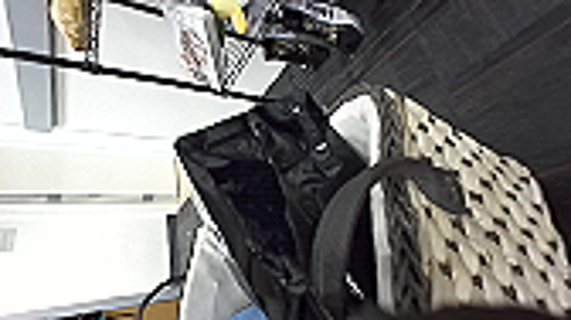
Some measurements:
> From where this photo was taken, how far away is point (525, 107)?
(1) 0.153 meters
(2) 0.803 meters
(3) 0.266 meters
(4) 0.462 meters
2
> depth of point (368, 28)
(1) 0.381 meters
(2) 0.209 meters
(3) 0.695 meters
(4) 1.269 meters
4
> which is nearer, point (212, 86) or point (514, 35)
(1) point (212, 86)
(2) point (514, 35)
2
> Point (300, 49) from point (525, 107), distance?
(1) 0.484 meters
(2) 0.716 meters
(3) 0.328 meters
2
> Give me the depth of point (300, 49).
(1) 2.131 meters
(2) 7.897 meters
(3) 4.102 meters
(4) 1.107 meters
4
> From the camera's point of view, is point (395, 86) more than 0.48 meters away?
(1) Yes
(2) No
1
